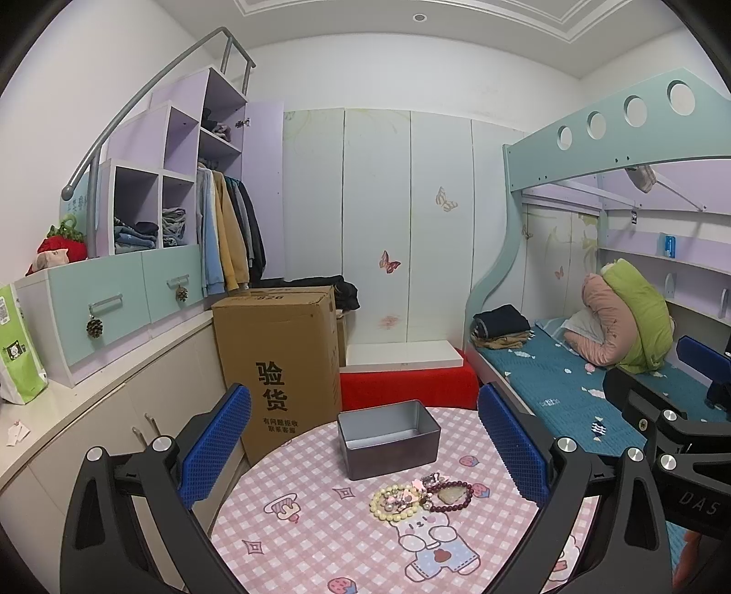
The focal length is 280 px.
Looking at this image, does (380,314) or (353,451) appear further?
(380,314)

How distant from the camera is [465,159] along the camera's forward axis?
4.985 ft

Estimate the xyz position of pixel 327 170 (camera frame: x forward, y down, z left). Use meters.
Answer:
(1.530, -0.808, 0.234)

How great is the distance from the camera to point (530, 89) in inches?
54.16

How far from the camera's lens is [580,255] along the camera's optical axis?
1.640 m

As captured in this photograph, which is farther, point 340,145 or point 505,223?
point 505,223

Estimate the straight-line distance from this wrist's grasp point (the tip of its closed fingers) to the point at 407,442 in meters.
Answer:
0.294

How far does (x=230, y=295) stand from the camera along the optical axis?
3.912 ft

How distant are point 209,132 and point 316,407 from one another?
1.350 m

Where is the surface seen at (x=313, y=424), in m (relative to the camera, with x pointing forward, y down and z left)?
(1.086, 0.487, 0.222)

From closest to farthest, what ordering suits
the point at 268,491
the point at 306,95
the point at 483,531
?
the point at 483,531
the point at 268,491
the point at 306,95

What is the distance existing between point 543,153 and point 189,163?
169.3cm

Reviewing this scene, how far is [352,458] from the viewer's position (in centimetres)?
35.4

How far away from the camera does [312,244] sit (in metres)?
1.633

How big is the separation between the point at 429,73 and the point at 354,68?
1.620 ft

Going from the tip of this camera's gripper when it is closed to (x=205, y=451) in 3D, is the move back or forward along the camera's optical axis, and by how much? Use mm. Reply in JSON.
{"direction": "back", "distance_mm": 62}

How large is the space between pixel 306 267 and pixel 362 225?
415 millimetres

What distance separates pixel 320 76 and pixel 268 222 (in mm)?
1052

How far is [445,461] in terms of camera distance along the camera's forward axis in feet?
1.295

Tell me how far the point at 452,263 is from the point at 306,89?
1.479 meters

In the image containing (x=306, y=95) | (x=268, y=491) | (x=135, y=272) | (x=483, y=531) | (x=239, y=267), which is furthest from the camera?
(x=306, y=95)

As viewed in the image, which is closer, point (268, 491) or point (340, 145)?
point (268, 491)

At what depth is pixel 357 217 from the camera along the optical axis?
160.5 centimetres

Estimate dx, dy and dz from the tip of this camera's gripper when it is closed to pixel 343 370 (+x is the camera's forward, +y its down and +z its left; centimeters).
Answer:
(133.2, 30.1, 12.4)

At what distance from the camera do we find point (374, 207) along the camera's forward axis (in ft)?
5.228

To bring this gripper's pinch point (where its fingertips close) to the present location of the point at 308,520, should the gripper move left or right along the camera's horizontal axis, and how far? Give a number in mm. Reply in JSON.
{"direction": "left", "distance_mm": 78}

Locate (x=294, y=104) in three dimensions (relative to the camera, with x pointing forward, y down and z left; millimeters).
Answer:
(1416, -1276, 461)
